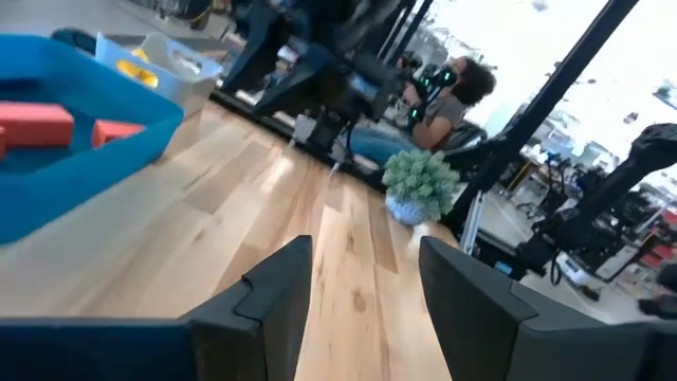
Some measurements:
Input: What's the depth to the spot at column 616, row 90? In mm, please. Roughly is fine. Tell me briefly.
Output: It's 3431 millimeters away.
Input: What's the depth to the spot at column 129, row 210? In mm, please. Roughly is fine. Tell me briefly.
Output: It's 336 millimeters away.
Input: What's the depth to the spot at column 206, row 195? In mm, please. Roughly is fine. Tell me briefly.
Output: It's 422 millimeters away.
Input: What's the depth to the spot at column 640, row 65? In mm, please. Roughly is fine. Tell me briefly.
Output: It's 3299 millimeters away.
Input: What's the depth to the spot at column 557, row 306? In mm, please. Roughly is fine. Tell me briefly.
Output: It's 64 millimeters away.
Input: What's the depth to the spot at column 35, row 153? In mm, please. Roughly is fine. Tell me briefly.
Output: It's 331 millimeters away.
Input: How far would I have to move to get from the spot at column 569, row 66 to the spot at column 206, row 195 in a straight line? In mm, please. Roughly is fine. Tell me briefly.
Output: Roughly 693 millimeters.
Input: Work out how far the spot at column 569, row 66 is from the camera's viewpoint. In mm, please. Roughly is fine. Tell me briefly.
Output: Close to 652 millimeters.
